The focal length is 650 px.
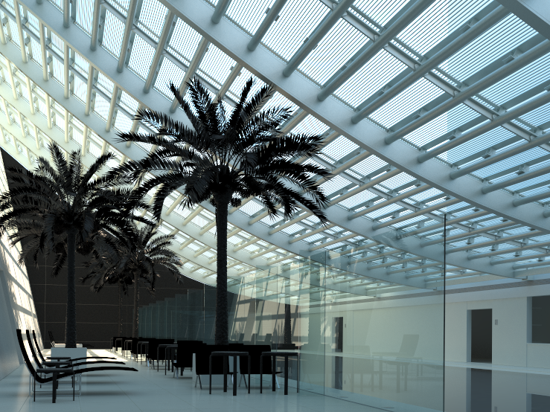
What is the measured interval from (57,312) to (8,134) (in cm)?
1138

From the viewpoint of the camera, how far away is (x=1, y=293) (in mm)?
19318

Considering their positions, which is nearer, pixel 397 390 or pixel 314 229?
pixel 397 390

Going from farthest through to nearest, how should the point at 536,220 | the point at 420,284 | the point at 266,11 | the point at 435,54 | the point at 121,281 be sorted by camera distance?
1. the point at 121,281
2. the point at 536,220
3. the point at 266,11
4. the point at 435,54
5. the point at 420,284

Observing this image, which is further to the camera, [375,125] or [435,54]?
[375,125]

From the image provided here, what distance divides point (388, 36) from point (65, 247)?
1660 centimetres

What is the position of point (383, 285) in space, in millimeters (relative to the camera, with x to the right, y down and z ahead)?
(1626, 1179, 9677)

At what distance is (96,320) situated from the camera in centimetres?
4259

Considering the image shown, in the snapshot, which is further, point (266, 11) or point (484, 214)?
point (484, 214)

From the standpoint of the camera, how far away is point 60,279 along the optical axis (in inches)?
1669

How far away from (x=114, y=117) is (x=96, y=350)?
724 inches

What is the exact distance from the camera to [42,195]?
1915 centimetres

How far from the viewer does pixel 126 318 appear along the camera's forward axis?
43.2 m

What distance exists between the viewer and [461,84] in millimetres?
13400

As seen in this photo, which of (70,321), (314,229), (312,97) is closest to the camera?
(312,97)

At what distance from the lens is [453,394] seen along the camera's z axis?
1242 cm

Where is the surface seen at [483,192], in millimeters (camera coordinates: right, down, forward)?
(5206, -295, 16623)

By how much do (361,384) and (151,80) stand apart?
498 inches

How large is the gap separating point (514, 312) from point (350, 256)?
53.2ft

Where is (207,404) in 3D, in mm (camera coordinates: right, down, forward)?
(-1057, 3065, 9756)

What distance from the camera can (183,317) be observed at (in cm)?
2500

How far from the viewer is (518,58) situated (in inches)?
455

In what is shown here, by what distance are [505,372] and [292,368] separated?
1054 centimetres
